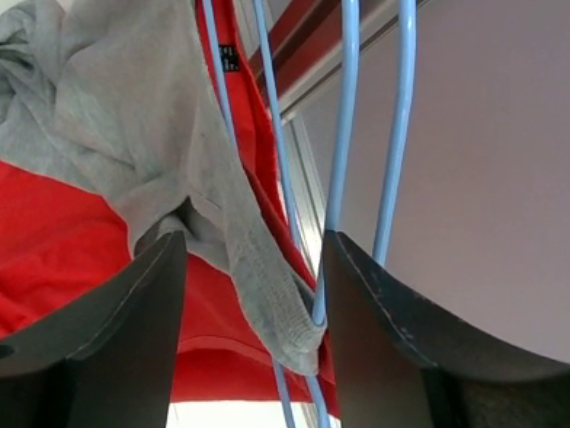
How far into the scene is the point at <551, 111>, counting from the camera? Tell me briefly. Approximately 11.5 inches.
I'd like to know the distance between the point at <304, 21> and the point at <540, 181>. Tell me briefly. Best guess: 6.0 inches.
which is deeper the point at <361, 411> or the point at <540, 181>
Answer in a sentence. The point at <540, 181> sits farther back.
